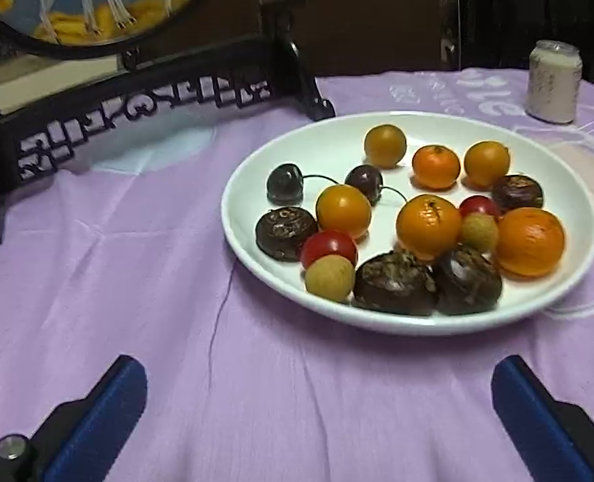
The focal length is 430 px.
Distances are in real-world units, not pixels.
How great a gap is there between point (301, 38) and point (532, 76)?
30.02 inches

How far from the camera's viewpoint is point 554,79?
39.2 cm

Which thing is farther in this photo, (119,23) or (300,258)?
(119,23)

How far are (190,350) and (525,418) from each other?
0.589ft

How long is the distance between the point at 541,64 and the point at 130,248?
456 mm

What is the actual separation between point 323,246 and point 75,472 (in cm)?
17.8

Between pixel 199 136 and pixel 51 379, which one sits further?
pixel 199 136

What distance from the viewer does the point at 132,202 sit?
14.51 inches

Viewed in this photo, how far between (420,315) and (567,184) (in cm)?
17.0

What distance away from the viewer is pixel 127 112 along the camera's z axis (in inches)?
16.70

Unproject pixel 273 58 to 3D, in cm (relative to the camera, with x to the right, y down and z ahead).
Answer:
(-2.8, -21.0, 46.1)

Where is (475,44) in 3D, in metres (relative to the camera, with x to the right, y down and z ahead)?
(0.460, -0.510, 0.960)

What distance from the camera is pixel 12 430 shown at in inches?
7.23

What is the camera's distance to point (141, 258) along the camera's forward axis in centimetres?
29.7

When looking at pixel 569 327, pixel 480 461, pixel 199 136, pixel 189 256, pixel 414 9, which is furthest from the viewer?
pixel 414 9

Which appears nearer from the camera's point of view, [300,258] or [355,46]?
[300,258]

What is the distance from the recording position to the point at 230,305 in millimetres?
248

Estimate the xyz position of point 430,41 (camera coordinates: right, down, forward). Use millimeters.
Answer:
(355, -538, 1025)

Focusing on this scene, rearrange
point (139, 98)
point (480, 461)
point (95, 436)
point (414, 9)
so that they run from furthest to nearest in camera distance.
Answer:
point (414, 9)
point (139, 98)
point (480, 461)
point (95, 436)

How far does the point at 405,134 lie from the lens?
0.371 m

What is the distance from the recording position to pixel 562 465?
0.215 feet

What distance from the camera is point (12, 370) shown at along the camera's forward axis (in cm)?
21.9

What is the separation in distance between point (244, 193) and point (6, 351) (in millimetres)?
202
